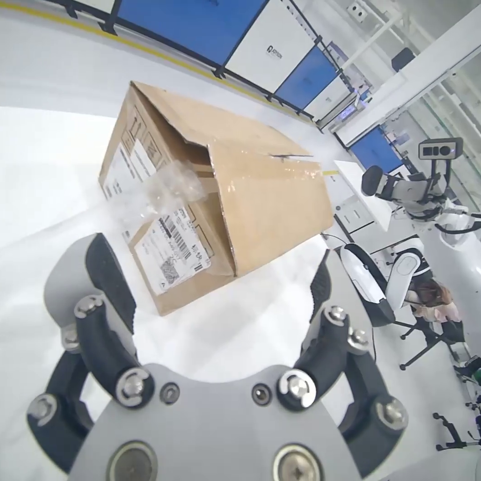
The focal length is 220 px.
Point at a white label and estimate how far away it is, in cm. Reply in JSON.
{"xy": [171, 254], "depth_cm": 23.8}
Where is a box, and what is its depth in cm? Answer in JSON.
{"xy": [263, 201], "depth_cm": 22.9}
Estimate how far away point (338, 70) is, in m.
3.81
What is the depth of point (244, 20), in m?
2.30
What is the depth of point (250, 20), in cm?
233.3
